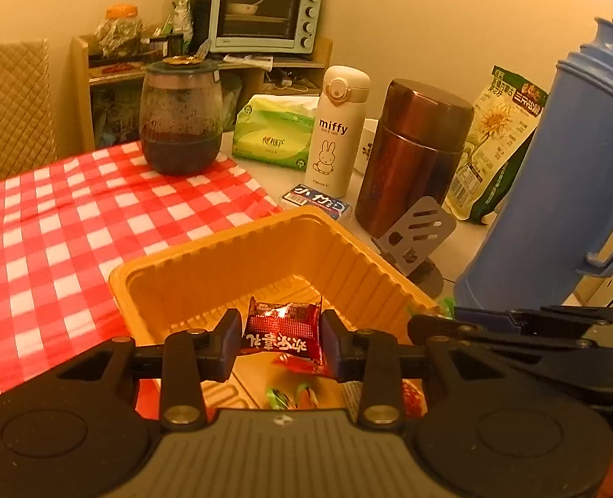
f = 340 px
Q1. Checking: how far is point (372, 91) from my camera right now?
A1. 1.106 m

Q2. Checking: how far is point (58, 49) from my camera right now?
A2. 0.800 m

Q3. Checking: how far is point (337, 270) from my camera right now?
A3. 0.331 m

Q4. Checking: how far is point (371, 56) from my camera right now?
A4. 1.046 m

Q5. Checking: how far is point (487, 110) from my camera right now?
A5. 0.511 m

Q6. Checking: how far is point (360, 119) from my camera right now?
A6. 0.427 m

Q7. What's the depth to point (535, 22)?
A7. 0.574 m

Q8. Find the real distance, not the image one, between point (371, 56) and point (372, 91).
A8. 0.128 m

